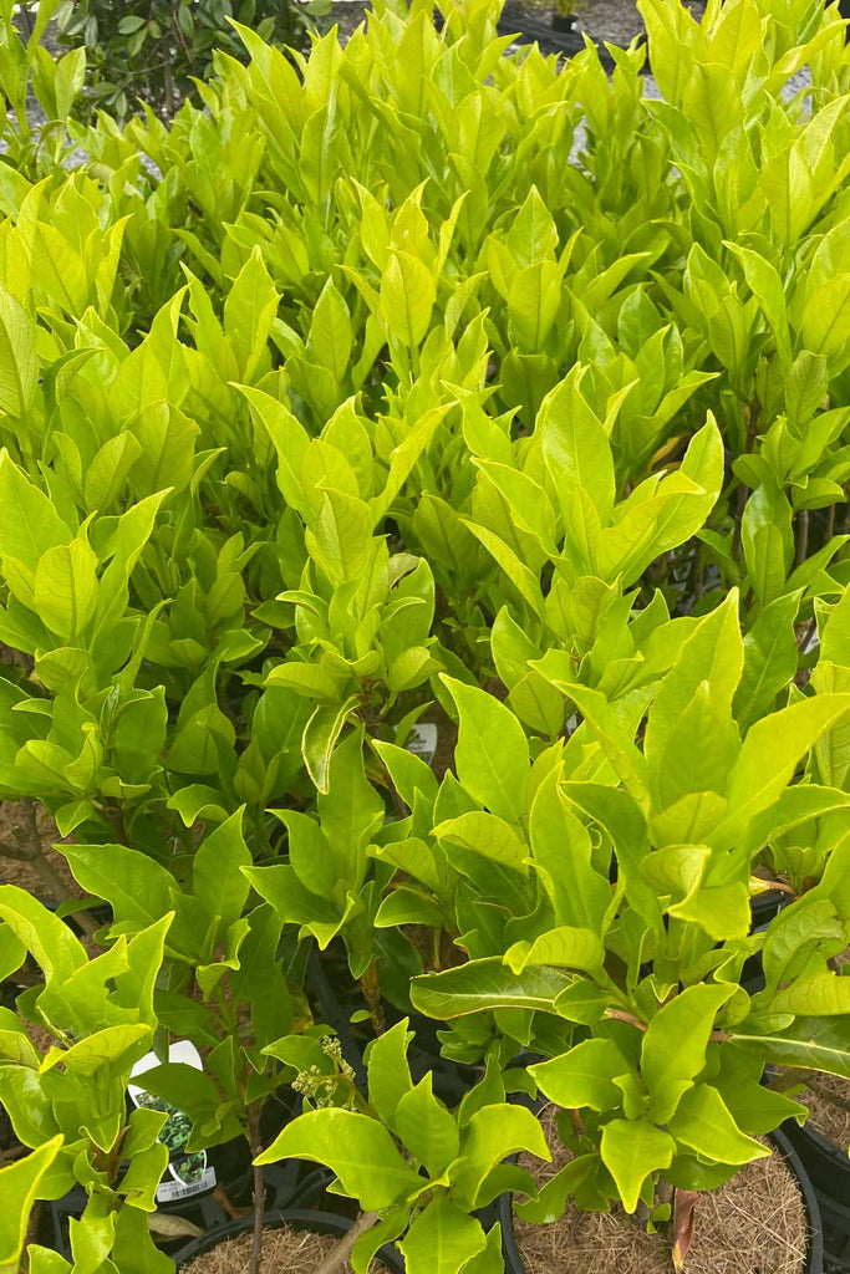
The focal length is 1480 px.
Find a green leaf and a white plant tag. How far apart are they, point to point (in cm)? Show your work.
Green leaf: at (692, 673), depth ~ 74.2 cm
White plant tag: at (174, 1130), depth ~ 115.8 cm
Difference in the image plane ~ 49.4 cm
Depth difference = 115.8 - 74.2 = 41.6 cm
Total distance = sqrt(difference in the image plane**2 + depth difference**2) = sqrt(49.4**2 + 41.6**2) = 64.6 cm
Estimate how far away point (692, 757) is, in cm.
71.6
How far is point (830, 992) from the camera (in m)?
0.761
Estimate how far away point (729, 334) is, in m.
1.179
